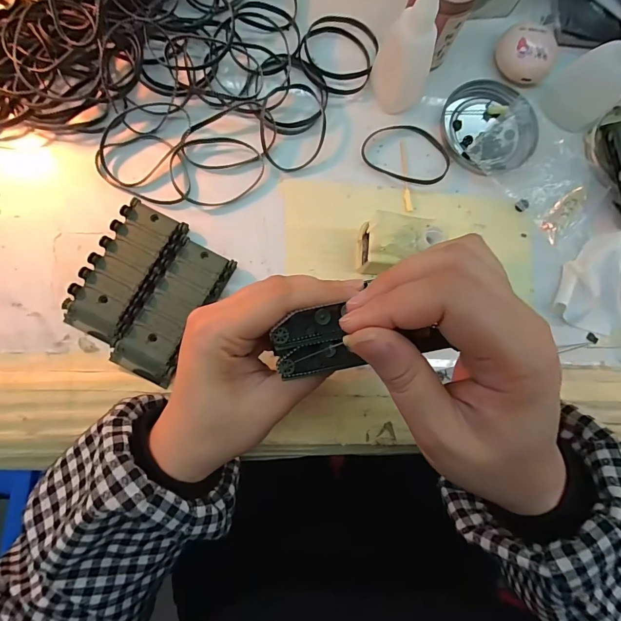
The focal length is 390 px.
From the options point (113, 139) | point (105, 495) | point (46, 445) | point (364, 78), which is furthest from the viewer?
point (364, 78)

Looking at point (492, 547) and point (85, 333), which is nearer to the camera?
point (492, 547)

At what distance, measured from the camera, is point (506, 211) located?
30.8cm

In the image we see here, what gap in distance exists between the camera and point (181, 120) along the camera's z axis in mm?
295

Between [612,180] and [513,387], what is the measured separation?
0.280m

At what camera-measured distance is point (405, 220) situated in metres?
0.266

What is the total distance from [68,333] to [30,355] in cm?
2.7

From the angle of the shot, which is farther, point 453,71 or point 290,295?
point 453,71

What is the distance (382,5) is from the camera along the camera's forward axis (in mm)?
329

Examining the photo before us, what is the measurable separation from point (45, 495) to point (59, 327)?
0.353 ft

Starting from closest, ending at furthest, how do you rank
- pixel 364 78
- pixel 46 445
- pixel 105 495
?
pixel 105 495
pixel 46 445
pixel 364 78

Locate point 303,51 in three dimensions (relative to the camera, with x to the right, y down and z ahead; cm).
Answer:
(-0.5, -20.6, 30.9)

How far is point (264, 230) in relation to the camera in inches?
11.56

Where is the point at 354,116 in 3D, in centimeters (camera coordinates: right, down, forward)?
(3.5, -15.6, 31.1)

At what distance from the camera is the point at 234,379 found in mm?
194

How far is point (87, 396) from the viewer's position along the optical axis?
255 mm

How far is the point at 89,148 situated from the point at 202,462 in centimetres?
24.3

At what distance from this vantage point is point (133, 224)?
27.1 centimetres

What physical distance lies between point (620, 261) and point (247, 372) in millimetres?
285

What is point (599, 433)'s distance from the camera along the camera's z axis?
19.7 centimetres

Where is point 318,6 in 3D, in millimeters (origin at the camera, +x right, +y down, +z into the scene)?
(6, -256, 327)

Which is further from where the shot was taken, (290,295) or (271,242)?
(271,242)

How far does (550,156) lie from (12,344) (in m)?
0.424
